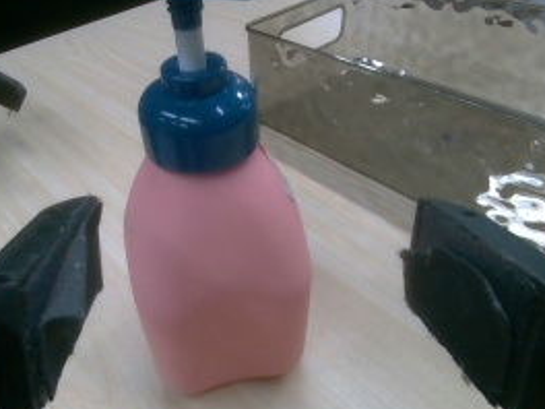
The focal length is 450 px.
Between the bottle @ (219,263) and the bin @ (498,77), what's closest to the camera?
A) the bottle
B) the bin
A) the bottle
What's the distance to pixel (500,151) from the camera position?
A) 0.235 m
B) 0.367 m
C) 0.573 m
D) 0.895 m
A) 0.235 m
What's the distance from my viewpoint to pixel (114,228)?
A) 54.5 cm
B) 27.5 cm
B) 27.5 cm
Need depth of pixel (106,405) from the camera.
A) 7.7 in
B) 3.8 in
A) 7.7 in
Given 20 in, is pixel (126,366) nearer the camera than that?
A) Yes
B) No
A) Yes
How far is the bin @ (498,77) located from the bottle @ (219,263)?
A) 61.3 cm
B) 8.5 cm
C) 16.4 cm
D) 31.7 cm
D) 31.7 cm
